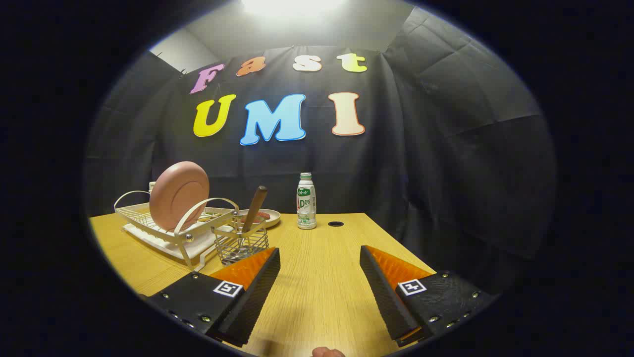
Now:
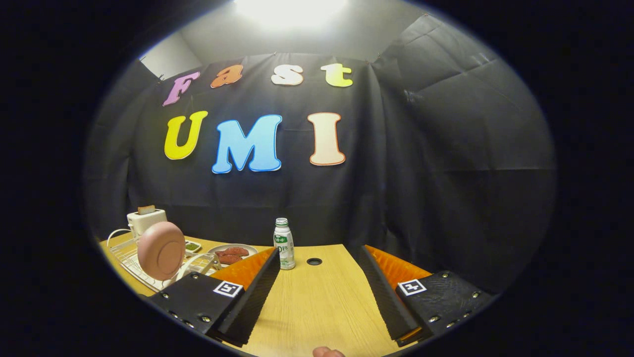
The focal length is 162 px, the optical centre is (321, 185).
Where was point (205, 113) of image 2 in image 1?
[233, 96]
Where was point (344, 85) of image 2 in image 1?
[360, 70]
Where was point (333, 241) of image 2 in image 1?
[355, 208]
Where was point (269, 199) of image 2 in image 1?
[294, 166]
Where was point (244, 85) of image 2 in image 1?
[268, 72]
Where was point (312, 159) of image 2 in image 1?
[334, 130]
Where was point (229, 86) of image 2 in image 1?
[254, 73]
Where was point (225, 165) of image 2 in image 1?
[253, 138]
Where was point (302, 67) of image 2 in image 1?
[319, 56]
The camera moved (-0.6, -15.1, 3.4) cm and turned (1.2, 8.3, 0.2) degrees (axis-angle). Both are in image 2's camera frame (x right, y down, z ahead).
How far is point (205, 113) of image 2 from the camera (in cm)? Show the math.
Same point in image 1: (233, 96)
Lens distortion: too large to triangulate
Depth ≈ 63.1 cm
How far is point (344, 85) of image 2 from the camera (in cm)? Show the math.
Same point in image 1: (360, 70)
Lens distortion: too large to triangulate
Depth ≈ 76.4 cm
